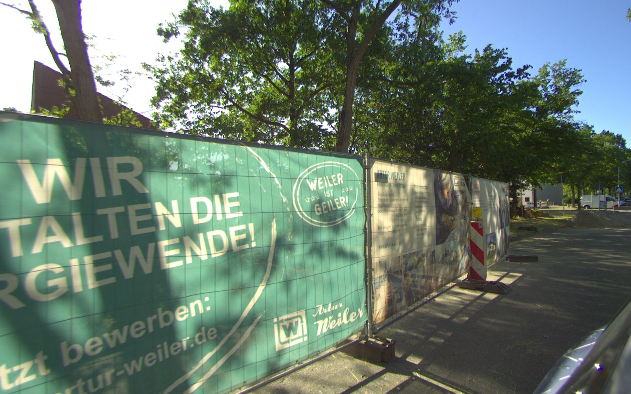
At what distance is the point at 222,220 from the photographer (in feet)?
7.68

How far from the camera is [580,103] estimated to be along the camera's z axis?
65.0 feet

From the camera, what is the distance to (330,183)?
10.1 ft

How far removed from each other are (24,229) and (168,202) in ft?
2.37

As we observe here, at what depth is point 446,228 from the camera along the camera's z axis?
487cm

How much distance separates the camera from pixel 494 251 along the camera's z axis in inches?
264

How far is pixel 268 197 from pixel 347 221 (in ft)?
2.98

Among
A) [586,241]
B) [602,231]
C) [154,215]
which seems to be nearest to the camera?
[154,215]

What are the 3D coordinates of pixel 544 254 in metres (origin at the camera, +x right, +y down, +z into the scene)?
(6.47, 1.64, 9.05)

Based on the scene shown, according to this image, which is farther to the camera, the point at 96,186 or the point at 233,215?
the point at 233,215

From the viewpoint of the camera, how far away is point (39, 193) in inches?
66.8

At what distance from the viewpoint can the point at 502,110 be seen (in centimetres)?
1717

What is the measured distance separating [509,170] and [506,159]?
73 centimetres

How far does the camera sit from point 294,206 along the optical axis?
2.76 metres

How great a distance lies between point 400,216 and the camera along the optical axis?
12.8 feet

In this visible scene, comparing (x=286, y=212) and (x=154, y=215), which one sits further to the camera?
(x=286, y=212)

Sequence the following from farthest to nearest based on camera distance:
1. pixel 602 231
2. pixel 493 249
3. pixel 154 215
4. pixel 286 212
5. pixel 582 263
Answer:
pixel 602 231 → pixel 582 263 → pixel 493 249 → pixel 286 212 → pixel 154 215

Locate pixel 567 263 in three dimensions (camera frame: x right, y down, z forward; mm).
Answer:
(6078, 1593, 7736)

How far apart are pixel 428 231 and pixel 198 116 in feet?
25.0

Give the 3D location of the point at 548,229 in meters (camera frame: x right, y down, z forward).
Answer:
(11.79, 1.76, 16.22)

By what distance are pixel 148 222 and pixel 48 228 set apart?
483 millimetres

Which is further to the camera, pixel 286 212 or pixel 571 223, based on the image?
pixel 571 223

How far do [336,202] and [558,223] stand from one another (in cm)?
2071
